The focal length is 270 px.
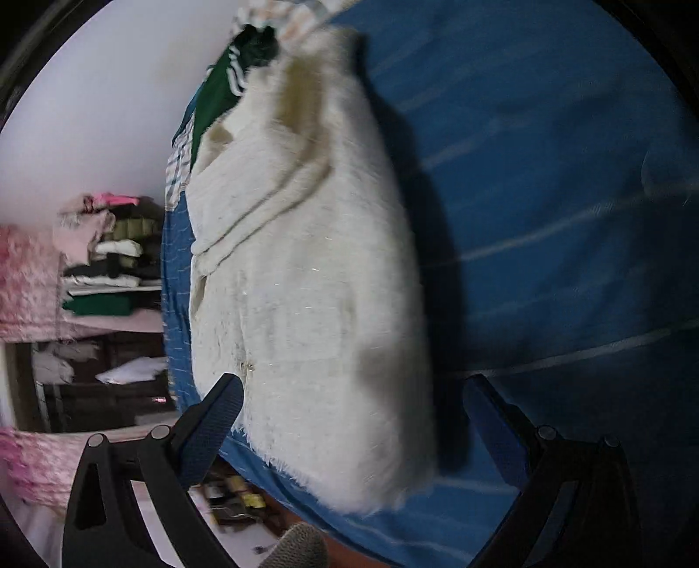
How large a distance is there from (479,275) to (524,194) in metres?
0.049

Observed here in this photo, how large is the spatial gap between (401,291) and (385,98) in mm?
152

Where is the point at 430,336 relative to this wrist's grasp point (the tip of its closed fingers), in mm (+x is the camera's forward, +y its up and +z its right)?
(17, 12, 44)

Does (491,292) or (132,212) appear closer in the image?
(491,292)

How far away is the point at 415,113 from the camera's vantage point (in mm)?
148

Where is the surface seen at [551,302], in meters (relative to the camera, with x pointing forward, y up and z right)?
(0.100, -0.003, 0.092)

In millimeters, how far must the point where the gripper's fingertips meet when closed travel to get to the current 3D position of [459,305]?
64

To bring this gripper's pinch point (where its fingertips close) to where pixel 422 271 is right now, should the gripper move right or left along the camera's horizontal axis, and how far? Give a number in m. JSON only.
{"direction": "right", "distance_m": 0.041}

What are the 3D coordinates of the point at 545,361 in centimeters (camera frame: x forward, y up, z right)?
(10.1, -3.1, 9.1)

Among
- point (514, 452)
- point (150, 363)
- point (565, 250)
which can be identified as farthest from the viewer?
point (150, 363)

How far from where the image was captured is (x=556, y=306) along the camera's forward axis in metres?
0.098

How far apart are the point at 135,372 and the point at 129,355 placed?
6.32 inches

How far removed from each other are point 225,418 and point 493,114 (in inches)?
7.91

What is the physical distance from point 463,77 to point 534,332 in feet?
0.522

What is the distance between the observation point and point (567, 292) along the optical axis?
0.094 metres

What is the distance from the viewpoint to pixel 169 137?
1064mm

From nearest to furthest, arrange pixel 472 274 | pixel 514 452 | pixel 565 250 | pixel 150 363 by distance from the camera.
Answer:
pixel 514 452 → pixel 565 250 → pixel 472 274 → pixel 150 363

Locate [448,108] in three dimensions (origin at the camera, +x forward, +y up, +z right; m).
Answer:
(0.131, 0.118, 0.060)

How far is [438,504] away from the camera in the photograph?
0.442 feet

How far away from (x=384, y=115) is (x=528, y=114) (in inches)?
4.18

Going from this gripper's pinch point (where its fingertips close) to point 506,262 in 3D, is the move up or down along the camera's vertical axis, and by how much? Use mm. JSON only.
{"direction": "up", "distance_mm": 51}

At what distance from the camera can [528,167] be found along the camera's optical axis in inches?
4.05

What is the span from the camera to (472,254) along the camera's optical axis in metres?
0.129

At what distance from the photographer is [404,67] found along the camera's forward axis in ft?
0.490

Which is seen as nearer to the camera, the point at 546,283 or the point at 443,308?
the point at 546,283

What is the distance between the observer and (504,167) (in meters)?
0.112

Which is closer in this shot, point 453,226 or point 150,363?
point 453,226
